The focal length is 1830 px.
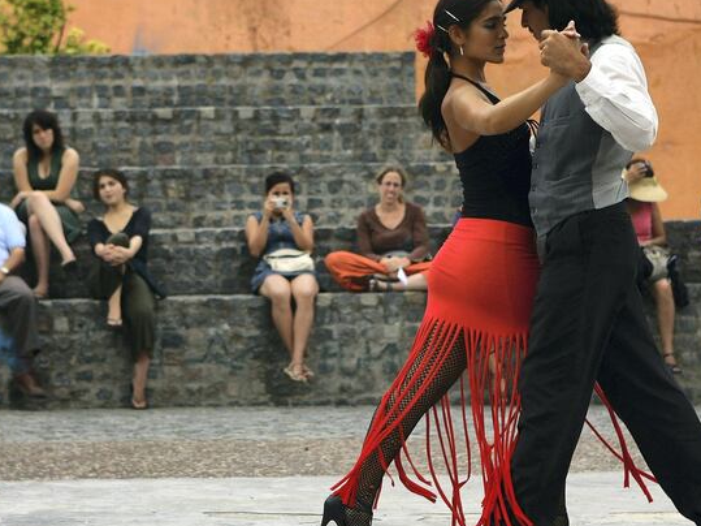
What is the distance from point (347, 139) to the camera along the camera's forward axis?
14679 millimetres

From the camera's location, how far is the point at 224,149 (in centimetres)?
1467

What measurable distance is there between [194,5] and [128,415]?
739 centimetres

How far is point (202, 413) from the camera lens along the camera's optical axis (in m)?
11.0

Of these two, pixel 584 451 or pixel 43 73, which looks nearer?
pixel 584 451

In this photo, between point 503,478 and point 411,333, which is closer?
point 503,478

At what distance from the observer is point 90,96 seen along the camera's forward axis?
15.2m

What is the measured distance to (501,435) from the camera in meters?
5.26

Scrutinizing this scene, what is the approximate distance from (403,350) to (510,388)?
623cm

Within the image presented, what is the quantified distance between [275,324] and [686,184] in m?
7.43

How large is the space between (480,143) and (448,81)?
0.22 meters

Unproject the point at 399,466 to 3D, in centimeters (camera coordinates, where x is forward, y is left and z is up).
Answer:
(541, -15, -60)

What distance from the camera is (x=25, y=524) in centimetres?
602

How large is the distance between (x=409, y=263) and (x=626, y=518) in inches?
216

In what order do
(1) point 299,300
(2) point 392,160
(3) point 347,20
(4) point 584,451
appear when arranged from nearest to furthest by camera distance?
(4) point 584,451
(1) point 299,300
(2) point 392,160
(3) point 347,20

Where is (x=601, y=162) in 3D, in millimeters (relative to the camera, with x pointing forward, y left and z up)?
(5151, -709, 285)

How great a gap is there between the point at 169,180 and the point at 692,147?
6.18 meters

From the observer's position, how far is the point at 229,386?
1150 centimetres

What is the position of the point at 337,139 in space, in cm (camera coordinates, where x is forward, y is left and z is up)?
(1467, 10, 98)

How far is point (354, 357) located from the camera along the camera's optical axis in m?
11.5

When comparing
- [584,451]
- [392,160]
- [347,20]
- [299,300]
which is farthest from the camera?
[347,20]

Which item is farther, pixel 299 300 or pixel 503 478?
pixel 299 300

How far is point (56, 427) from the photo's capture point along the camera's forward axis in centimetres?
1020
